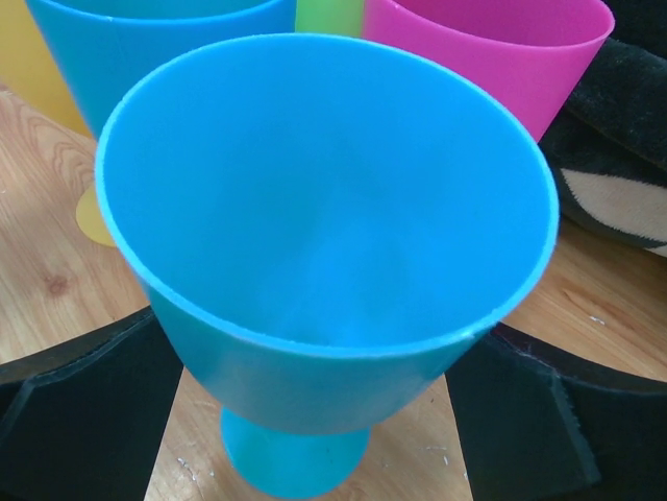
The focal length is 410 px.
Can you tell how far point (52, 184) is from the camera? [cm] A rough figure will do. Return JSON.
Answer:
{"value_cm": 28}
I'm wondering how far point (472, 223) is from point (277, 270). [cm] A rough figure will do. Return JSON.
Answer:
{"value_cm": 7}
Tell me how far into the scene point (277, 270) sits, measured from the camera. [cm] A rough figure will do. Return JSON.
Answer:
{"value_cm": 15}
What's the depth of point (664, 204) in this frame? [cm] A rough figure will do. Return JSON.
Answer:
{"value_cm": 21}
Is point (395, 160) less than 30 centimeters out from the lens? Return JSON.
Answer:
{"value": true}
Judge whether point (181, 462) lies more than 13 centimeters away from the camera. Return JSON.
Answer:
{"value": true}
